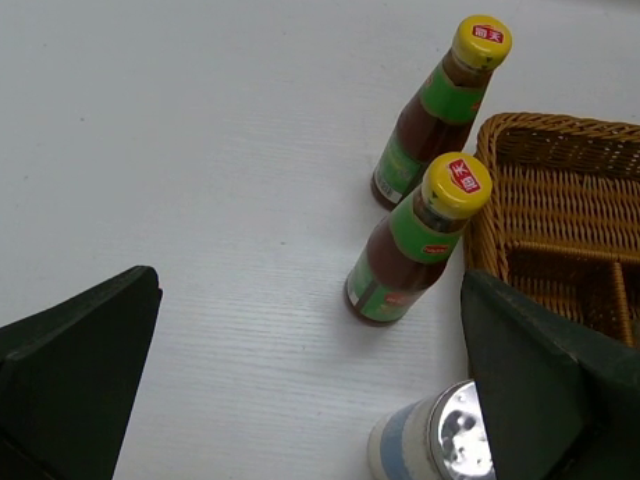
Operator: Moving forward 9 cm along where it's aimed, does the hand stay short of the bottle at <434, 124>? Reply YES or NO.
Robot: YES
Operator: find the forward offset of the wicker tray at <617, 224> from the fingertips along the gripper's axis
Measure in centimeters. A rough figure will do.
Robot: 23 cm more.
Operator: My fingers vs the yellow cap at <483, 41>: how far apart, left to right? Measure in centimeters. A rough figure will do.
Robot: My estimate is 9 cm to the right.
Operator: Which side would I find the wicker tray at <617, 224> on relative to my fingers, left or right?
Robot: Going by the photo, right.
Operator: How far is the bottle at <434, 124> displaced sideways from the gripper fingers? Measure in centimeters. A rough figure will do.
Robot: Close to 8 cm to the right.
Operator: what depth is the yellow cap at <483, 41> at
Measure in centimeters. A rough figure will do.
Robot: Looks like 31 cm.
